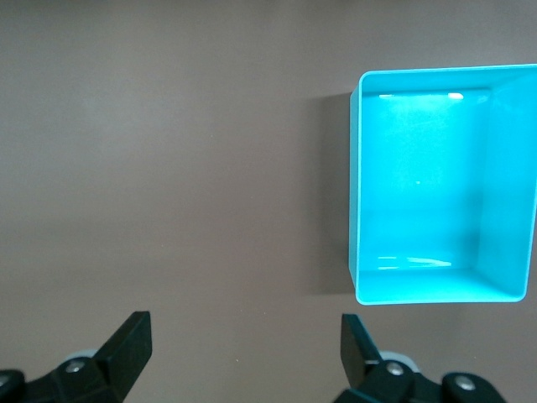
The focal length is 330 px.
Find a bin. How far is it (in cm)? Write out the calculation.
Position in the image: (357, 210)
Edges: (442, 68), (442, 302)
Apparent size = 302 − 68 = 234 px
Physical size ≈ 31.5 cm
Distance = focal length × physical size ÷ apparent size = 330 × 31.5 ÷ 234 = 44.4 cm
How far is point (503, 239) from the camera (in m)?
0.481
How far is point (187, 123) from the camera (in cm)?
52.5
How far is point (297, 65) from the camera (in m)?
0.504
